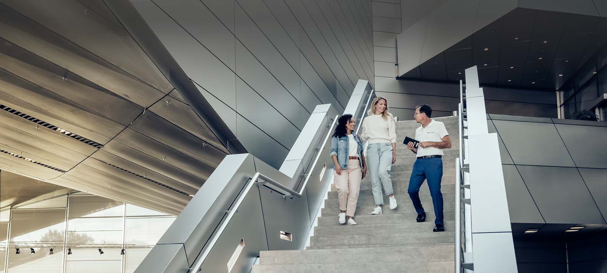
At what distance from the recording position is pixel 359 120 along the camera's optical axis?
37.2ft

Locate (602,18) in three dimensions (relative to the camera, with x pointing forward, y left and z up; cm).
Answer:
(1372, -857, 338)

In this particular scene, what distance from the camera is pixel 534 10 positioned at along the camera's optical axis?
13.5m

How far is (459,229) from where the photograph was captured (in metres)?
3.18

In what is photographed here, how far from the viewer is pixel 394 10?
68.8 ft

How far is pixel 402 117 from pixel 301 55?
10367 mm

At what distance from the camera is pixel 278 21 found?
8945 mm

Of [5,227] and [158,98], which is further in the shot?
[5,227]

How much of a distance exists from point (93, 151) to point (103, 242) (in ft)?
52.7

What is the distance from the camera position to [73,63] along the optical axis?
5.46 m

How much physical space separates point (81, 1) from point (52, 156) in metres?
6.29

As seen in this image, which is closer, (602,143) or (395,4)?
(602,143)

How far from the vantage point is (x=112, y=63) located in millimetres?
5520

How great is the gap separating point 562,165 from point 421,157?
8.04m

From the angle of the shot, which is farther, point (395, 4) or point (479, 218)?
point (395, 4)

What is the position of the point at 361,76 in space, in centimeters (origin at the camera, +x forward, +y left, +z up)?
(1730, -208, 216)

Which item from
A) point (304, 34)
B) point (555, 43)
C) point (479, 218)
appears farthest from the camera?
point (555, 43)

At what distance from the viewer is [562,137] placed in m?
12.6

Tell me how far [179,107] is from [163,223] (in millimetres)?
18550

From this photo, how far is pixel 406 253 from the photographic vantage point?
4.62 m

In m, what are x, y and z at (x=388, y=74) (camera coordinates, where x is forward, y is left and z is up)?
(19.92, -3.55, 2.56)

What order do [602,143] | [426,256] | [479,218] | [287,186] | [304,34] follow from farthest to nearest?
[602,143] → [304,34] → [287,186] → [426,256] → [479,218]

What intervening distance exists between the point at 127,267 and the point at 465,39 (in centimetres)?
1821
